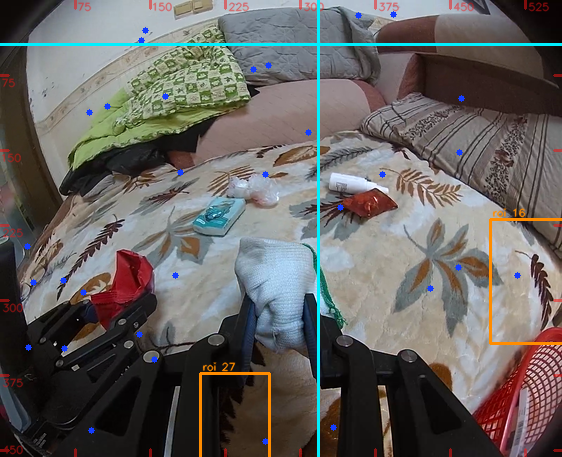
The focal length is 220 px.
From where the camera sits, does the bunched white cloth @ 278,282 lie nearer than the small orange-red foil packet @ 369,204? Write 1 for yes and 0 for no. 1
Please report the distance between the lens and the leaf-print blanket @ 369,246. About 23.1 centimetres.
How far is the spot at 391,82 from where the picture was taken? About 55.7 centimetres.
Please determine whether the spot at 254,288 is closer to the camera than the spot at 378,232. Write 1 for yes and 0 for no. 1
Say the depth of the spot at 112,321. About 11.6 centimetres.
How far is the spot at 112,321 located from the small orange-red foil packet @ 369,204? About 29.9 centimetres.
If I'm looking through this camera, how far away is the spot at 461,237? About 20.6 centimetres.
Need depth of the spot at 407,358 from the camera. About 6.3 centimetres.
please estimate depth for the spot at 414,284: About 17.8 centimetres.
